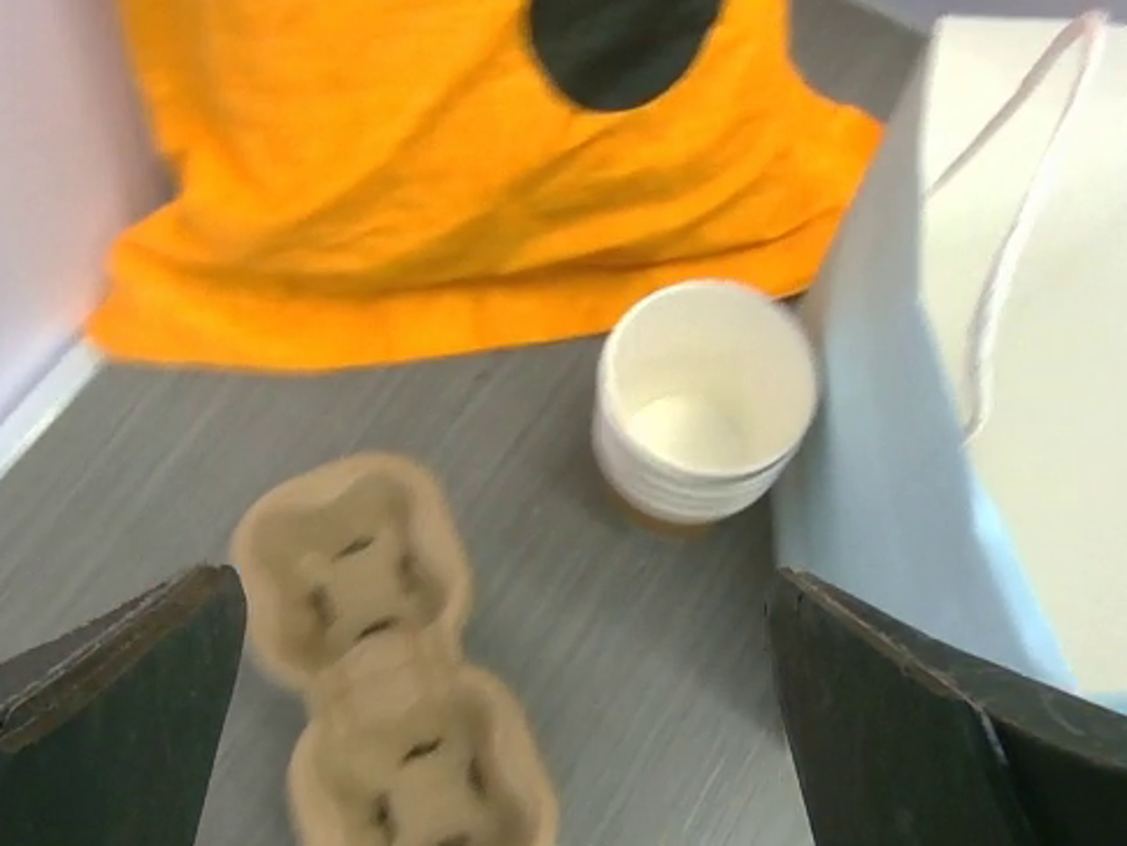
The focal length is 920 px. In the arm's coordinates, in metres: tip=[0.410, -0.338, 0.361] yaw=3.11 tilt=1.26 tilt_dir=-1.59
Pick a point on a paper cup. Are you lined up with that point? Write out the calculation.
Paper cup: pixel (709, 391)
Where the gripper would land if lowered vertically: (546, 762)
Offset right in the image: about 0.073 m
Offset up in the image: about 0.135 m
Image right, in the arm's axes = (cos(yaw), sin(yaw)) = (cos(3.11), sin(3.11)) = (-1.000, 0.032)
Image up, in the arm's axes = (-sin(yaw), cos(yaw)) = (-0.032, -1.000)
Move = offset right * image right + offset up * image up = 0.073 * (-1.000, 0.032) + 0.135 * (-0.032, -1.000) = (-0.077, -0.133) m
Goal = tip + move = (0.410, -0.338) + (-0.077, -0.133) = (0.333, -0.471) m
Distance to move = sqrt((-0.077)^2 + (-0.133)^2) = 0.154 m
Lined up (within 0.02 m)? 0.154 >= 0.02, so no
